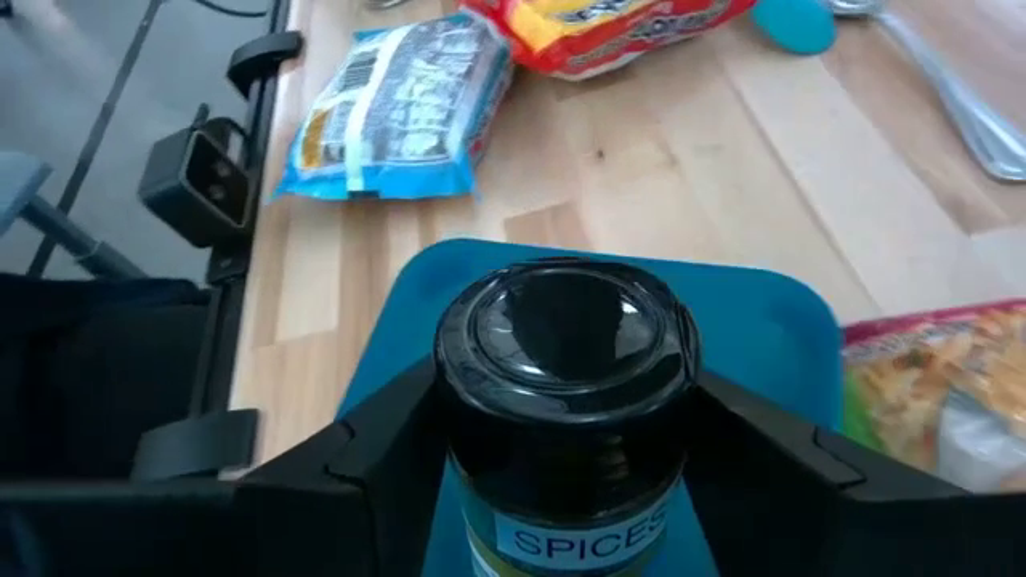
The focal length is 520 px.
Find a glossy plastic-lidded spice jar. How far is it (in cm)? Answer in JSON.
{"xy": [560, 385], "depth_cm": 7.7}
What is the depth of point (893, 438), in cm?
15.0
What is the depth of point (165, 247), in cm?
160.5
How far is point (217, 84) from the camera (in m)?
2.061
